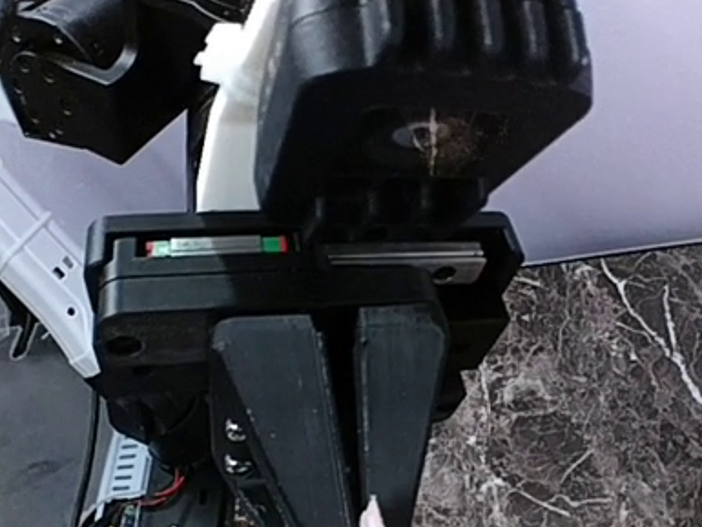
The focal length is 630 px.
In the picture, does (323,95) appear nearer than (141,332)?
Yes

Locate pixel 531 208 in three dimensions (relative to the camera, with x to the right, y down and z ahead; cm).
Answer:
(17.7, -5.5, 59.8)

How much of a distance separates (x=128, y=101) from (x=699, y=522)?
442mm

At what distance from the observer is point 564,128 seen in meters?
0.073

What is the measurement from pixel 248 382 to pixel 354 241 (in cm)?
4.0

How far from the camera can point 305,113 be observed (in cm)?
6.8

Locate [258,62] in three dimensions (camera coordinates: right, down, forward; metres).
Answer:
(-0.015, -0.032, 0.096)

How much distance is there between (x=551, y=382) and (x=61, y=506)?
1.459 feet

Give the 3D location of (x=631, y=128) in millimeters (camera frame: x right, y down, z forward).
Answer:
(262, -131, 540)

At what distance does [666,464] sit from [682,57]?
1.171 feet

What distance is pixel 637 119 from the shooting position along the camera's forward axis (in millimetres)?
534

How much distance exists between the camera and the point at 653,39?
483mm

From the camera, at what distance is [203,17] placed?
0.164 metres

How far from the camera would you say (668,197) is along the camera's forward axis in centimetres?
58.8

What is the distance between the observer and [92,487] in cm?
49.9

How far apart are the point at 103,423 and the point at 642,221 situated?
581 millimetres

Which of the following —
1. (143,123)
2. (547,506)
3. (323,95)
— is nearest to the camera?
(323,95)

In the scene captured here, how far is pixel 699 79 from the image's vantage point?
50.4 cm

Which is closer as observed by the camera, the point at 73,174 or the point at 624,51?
the point at 624,51

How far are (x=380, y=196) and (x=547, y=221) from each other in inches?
21.72

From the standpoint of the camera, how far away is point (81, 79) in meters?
0.185

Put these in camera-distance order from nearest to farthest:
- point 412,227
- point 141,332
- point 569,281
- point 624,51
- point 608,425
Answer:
1. point 412,227
2. point 141,332
3. point 608,425
4. point 624,51
5. point 569,281

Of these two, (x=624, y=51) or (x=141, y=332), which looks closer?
(x=141, y=332)
